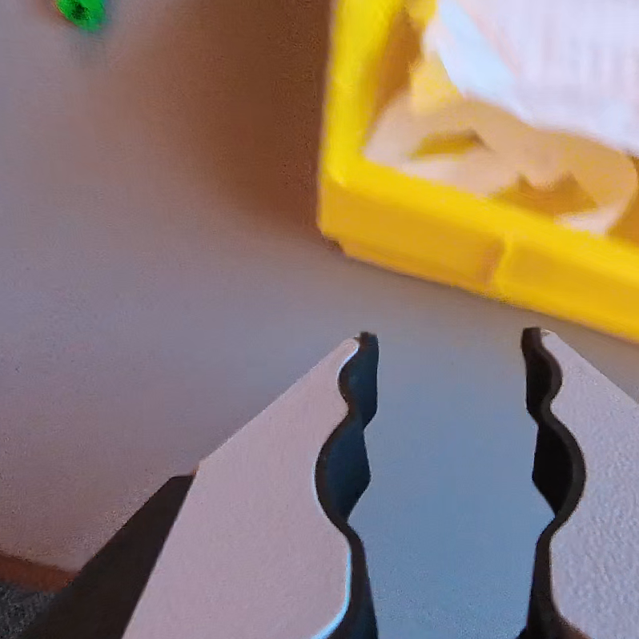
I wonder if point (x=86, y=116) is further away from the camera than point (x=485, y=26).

Yep

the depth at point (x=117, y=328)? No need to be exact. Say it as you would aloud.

Nine inches

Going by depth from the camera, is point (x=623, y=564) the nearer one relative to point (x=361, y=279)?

Yep

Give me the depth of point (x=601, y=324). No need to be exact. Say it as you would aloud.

Nine inches

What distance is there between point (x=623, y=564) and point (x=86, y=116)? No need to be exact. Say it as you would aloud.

Eleven inches

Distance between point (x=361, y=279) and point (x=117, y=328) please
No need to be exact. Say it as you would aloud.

Three inches

